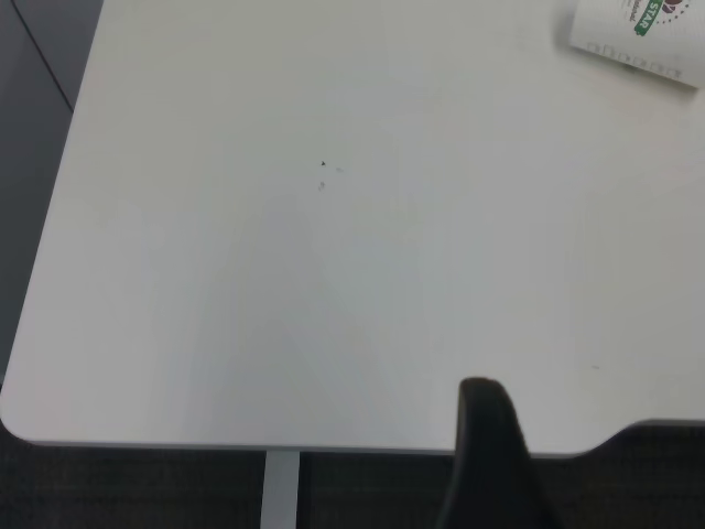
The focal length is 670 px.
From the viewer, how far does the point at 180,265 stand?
52.0 cm

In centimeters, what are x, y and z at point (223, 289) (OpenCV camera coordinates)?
(-10.4, 1.3, 51.1)

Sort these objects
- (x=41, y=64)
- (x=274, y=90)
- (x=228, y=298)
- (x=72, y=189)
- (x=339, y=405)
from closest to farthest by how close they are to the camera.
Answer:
1. (x=339, y=405)
2. (x=228, y=298)
3. (x=72, y=189)
4. (x=274, y=90)
5. (x=41, y=64)

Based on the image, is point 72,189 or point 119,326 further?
point 72,189

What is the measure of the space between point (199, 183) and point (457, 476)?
1.621 feet

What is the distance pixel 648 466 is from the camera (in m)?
1.292

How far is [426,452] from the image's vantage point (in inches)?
18.22

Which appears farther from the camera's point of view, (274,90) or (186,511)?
(186,511)

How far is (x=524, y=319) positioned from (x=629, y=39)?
259mm

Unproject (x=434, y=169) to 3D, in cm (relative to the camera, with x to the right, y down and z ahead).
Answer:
(6.2, -8.6, 55.9)

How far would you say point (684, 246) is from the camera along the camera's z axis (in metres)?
0.528

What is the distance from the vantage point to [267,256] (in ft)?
1.716

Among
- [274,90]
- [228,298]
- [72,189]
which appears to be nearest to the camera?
[228,298]

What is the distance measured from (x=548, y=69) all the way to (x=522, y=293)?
22.4 cm

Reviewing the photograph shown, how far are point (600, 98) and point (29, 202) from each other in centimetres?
83.9

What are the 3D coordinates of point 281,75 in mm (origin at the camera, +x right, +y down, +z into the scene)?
(-70, -176, 603)

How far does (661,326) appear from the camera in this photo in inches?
19.61

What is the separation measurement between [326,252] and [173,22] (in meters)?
0.282

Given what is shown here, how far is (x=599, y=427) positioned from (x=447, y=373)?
0.108m

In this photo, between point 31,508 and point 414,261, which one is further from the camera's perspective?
point 31,508

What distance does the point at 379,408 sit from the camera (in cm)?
47.1

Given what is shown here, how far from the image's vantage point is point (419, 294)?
0.509m

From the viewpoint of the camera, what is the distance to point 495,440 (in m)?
0.099
